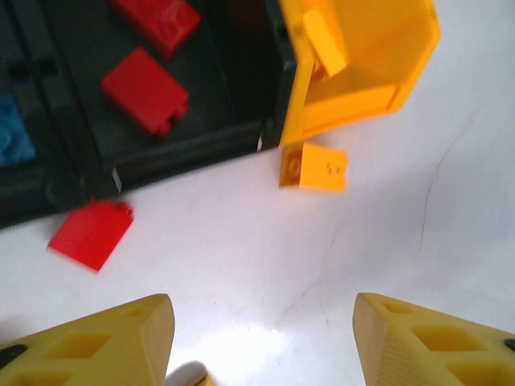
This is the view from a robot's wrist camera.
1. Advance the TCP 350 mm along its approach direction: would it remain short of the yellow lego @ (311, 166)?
No.
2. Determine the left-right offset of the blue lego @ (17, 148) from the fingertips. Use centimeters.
Left: 13.0 cm.
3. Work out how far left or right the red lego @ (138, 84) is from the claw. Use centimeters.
Left: 7.0 cm.
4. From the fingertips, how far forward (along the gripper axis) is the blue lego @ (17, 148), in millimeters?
90 mm.
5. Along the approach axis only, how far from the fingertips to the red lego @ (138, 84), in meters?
0.117 m.
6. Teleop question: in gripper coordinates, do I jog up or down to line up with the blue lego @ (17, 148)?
Up.
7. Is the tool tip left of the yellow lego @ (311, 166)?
Yes.
